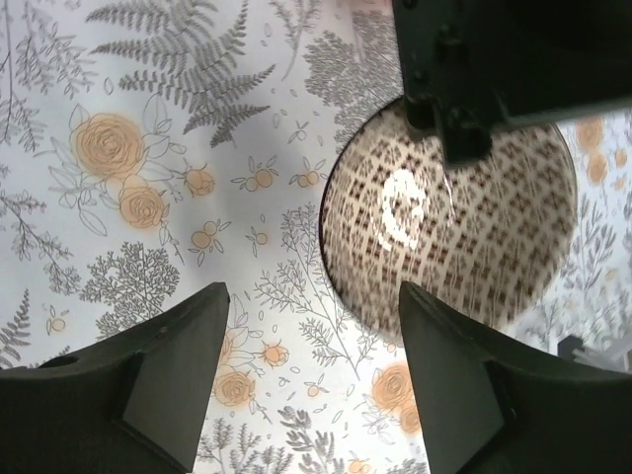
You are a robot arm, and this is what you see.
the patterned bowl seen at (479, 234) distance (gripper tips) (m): 0.111
